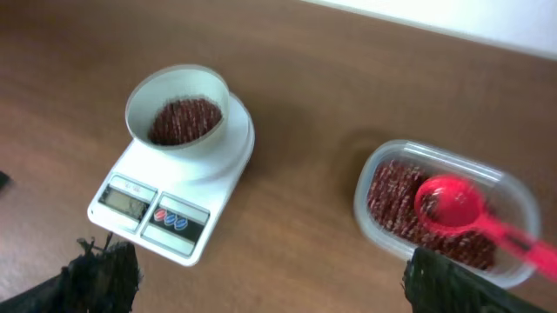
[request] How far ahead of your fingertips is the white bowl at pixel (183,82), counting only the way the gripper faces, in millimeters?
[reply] about 302 mm
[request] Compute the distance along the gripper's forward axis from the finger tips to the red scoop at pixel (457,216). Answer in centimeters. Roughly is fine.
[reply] about 17 cm
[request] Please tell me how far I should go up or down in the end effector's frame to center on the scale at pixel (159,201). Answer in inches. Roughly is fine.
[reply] down by 5 in
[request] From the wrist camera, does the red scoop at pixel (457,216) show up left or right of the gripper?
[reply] right
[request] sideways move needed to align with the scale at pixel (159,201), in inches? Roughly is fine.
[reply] left by 6 in
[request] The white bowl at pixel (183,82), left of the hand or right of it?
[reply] left
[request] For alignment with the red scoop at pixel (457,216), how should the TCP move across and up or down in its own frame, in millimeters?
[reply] right by 186 mm, down by 106 mm
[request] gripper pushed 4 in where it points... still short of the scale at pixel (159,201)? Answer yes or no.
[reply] yes
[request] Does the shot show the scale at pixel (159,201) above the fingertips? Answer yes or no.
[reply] yes
